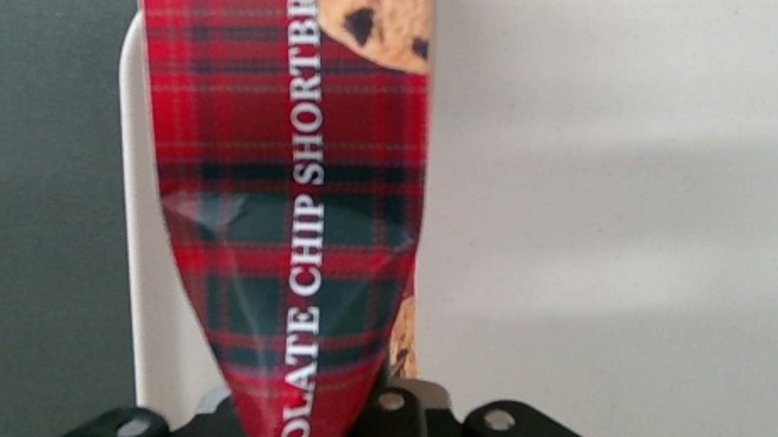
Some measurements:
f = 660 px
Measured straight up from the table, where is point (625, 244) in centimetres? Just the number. 0.0
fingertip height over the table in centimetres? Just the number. 3.9
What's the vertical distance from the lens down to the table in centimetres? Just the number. 19.8
